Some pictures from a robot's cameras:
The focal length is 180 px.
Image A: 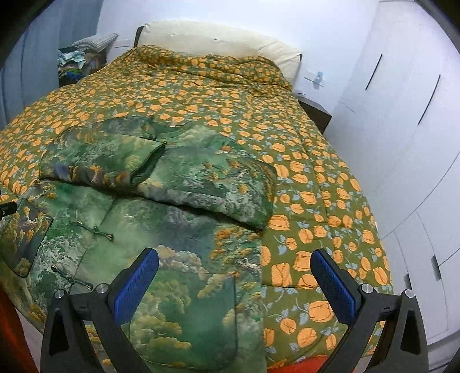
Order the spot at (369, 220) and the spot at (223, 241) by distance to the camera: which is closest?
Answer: The spot at (223, 241).
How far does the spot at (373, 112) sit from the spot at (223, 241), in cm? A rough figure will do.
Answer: 170 cm.
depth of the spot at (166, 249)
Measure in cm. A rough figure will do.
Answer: 24 cm.
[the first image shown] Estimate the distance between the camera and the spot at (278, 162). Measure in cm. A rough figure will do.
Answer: 51 cm.
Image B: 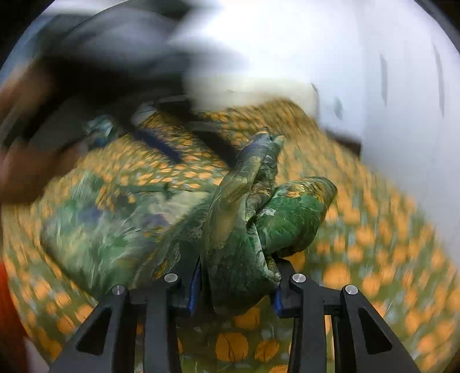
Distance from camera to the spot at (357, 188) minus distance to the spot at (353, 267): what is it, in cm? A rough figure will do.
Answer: 22 cm.
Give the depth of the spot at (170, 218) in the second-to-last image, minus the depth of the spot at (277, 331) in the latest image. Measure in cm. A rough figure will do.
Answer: 12 cm.
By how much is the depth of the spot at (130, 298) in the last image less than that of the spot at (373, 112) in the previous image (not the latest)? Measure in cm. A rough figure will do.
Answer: 103 cm.
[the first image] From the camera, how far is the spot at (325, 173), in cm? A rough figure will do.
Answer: 52 cm.
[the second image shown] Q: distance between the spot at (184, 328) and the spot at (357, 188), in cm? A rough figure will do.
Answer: 55 cm.
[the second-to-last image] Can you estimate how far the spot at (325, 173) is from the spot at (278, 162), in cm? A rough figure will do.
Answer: 17 cm.
